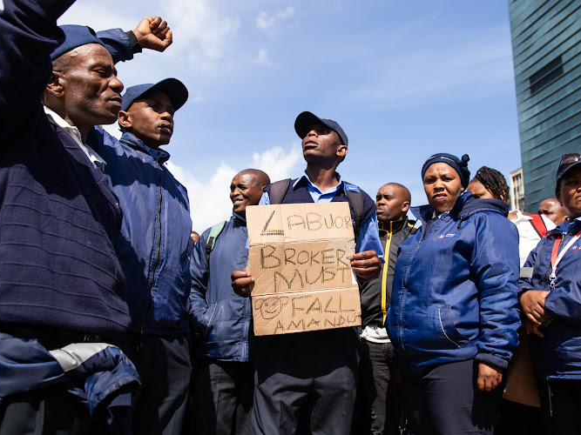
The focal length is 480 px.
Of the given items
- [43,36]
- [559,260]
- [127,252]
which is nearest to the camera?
[43,36]

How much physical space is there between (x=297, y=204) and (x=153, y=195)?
36.8 inches

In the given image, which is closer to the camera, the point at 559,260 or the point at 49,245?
the point at 49,245

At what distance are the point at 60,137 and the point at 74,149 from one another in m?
0.07

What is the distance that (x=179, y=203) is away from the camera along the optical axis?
10.7 feet

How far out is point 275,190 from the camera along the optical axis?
149 inches

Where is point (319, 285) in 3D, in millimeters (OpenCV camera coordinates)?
(185, 441, 3119)

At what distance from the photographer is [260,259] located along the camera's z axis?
120 inches

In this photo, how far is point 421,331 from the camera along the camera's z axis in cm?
314

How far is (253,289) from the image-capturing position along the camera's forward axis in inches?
119

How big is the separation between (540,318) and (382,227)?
8.45 ft

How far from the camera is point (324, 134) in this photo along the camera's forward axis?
155 inches

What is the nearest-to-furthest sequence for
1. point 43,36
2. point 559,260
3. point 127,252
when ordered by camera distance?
point 43,36, point 127,252, point 559,260

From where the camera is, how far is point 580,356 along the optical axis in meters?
3.10

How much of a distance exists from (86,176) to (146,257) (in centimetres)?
89

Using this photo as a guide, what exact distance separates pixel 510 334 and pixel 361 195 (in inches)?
56.3

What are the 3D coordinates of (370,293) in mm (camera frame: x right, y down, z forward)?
(807, 768, 4879)

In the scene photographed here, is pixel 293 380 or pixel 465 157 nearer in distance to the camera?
pixel 293 380

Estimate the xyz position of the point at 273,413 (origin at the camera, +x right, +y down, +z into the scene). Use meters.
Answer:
(-0.11, 1.27, 3.12)

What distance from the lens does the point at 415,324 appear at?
3.19 meters

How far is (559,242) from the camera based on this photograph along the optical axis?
11.9 feet

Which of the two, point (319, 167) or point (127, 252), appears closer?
point (127, 252)

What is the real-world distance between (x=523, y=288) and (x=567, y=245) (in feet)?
1.44
